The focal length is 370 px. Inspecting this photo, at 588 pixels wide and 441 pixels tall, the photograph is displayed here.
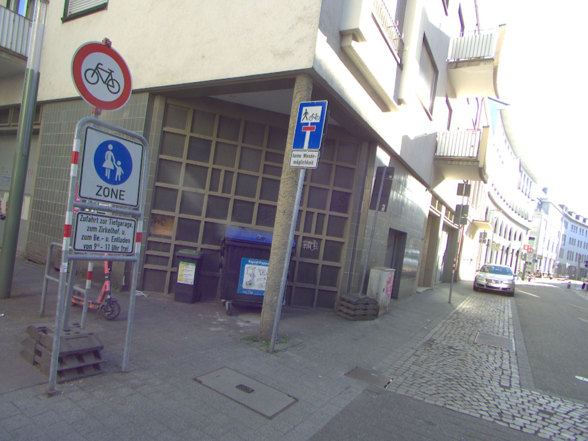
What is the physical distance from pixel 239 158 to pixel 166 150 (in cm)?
138

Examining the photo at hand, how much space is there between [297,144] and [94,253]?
2.86 metres

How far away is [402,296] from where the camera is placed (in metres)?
11.6

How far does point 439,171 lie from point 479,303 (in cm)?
483

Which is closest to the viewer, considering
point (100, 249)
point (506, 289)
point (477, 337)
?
point (100, 249)

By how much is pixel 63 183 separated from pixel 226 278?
15.4 feet

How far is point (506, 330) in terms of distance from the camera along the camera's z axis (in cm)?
913

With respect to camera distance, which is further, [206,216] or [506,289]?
[506,289]

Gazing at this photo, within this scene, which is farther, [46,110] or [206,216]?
[46,110]

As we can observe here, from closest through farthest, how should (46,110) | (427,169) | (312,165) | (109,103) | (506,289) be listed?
(109,103), (312,165), (46,110), (427,169), (506,289)

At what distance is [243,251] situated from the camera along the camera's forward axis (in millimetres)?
6199

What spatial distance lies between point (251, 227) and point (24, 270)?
4.83m

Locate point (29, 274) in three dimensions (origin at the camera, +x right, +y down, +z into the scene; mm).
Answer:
(-5254, 1034, 7114)

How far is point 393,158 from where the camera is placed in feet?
29.6

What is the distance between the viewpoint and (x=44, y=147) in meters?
8.55

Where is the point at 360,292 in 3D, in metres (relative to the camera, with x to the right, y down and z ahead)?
(1.36, 1.43, 7.73)

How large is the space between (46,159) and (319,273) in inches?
269

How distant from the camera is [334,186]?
7.89 meters

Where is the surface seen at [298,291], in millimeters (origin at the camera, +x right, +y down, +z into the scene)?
(79, 1421, 7727)

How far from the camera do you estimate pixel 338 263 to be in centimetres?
791

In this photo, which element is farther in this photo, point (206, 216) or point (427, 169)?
point (427, 169)

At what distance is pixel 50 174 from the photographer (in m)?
8.32

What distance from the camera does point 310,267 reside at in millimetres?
7769
